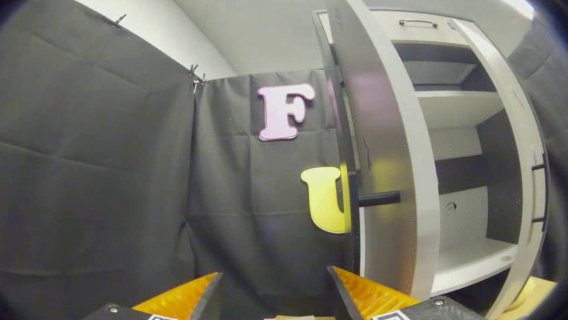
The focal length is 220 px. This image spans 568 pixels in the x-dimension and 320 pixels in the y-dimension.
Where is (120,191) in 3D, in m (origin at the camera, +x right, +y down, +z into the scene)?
(-0.540, 0.116, 0.564)

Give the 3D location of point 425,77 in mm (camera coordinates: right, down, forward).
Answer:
(448, -292, 524)

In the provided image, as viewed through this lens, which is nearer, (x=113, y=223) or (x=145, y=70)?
(x=113, y=223)

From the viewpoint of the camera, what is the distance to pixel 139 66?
723mm

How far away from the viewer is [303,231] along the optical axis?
790 millimetres

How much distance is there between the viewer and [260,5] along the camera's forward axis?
167.0 cm

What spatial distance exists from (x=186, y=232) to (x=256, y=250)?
31.2 centimetres

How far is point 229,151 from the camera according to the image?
94.1 cm

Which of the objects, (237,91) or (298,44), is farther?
(298,44)

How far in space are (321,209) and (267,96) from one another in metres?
0.663

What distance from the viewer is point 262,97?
41.30 inches

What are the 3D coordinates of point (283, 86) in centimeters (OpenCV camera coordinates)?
(0.1, -42.8, 106.0)

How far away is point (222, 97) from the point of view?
1.068 meters

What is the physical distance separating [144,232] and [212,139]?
0.560 metres

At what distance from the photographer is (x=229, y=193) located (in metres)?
0.867

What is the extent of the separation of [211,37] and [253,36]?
506 mm

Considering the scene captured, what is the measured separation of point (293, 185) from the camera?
85.6cm

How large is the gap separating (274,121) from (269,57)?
207.4cm

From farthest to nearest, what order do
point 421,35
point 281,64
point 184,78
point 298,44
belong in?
point 281,64, point 298,44, point 184,78, point 421,35

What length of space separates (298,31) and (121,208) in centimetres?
252.1

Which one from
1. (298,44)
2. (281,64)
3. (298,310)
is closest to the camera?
(298,310)

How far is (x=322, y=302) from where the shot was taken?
711 mm

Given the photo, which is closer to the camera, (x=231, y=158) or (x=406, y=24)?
(x=406, y=24)
